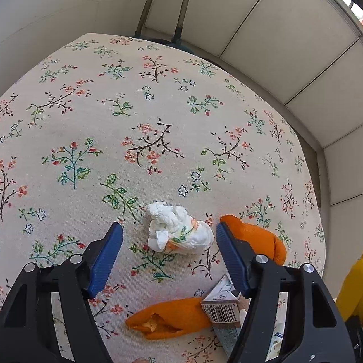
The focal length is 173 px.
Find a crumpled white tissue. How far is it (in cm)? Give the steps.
Position in the image: (179, 233)
Endpoints: (178, 253), (181, 206)
Size in pixels = sqrt((181 - 178)**2 + (253 - 206)**2) = 47 px
Actual size ~ 3.5 cm
Distance from the camera = focal length * actual size / size in pixels = 173 * 3.5 / 47 = 12.9 cm
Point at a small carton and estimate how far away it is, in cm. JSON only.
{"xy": [224, 310], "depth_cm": 9.5}
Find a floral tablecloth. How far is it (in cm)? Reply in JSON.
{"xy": [87, 126], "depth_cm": 14.3}
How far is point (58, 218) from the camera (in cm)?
11.6
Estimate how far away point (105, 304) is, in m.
0.107
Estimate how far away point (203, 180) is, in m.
0.162
